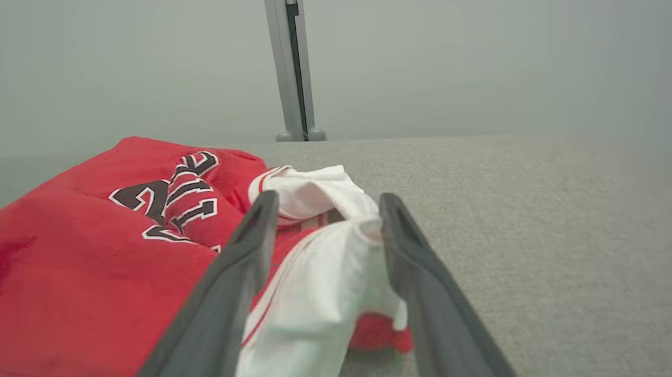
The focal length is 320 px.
nearer the camera? pixel x=169, y=309 or pixel x=638, y=235 -> Pixel x=169, y=309.
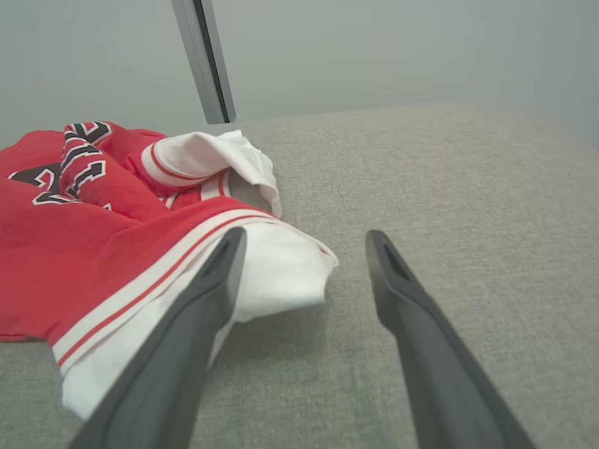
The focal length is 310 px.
nearer the camera? pixel x=106, y=171 or pixel x=115, y=343 -> Pixel x=115, y=343.
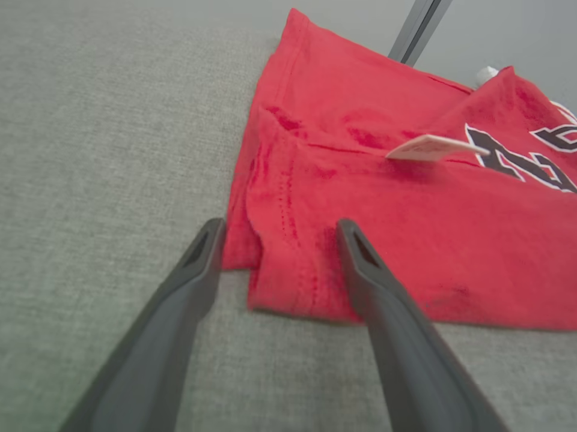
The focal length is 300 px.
nearer the camera? pixel x=362, y=411 or pixel x=137, y=143 -> Pixel x=362, y=411.
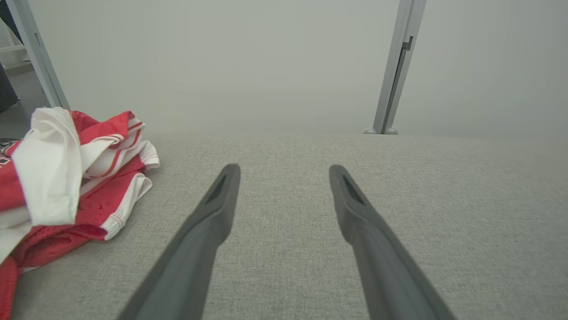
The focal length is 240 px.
nearer the camera? pixel x=278, y=57 or pixel x=260, y=238 -> Pixel x=260, y=238.
